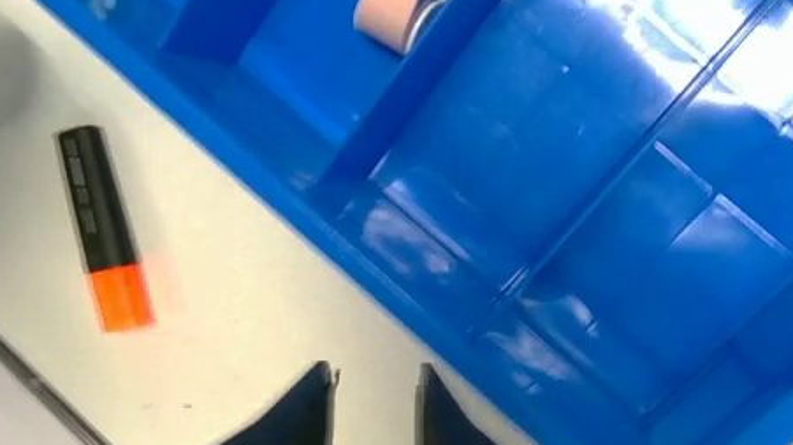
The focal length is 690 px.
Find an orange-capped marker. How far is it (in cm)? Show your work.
Position in the image: (111, 262)
Edge pixels: (75, 130), (131, 329)
Apparent span = √((131 - 75)² + (329 - 130)²) = 207 px
Physical span ≈ 10.4 cm
Distance from the camera = focal length × physical span / apparent span = 690 × 10.4 / 207 = 34.7 cm
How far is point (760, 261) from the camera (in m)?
0.27
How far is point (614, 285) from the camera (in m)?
0.29
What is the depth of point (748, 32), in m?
0.26
